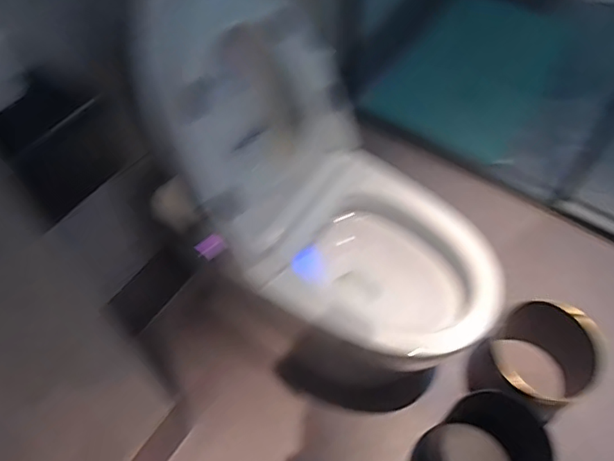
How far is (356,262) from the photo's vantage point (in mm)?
1284

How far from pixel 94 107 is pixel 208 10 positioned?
0.24 m

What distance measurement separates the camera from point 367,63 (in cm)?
172.8

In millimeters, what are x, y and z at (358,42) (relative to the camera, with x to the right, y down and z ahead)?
(158, -581, 1704)

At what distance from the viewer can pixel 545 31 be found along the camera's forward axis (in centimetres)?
175.6

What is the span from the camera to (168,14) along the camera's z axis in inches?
33.02

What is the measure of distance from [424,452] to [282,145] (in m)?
0.75

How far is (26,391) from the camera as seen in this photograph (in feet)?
3.86

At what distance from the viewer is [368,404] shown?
1.37m

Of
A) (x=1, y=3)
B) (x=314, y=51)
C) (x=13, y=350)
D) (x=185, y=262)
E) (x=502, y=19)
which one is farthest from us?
(x=502, y=19)

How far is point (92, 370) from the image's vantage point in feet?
4.15

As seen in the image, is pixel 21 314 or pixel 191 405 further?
pixel 191 405

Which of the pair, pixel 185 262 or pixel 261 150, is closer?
pixel 261 150

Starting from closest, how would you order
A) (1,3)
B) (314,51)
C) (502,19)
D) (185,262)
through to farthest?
(1,3) → (314,51) → (185,262) → (502,19)

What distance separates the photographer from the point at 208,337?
53.62 inches

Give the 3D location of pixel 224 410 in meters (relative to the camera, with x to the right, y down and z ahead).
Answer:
(-0.201, 0.439, 1.358)

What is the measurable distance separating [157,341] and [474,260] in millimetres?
758

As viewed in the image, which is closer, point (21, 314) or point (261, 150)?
point (261, 150)

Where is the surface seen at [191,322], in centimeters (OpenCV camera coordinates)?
(-27.9, 22.3, 135.7)

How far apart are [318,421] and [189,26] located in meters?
0.96

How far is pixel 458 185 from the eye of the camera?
1.71 metres

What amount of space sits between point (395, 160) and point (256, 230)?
30.97 inches

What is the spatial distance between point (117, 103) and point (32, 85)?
113 millimetres
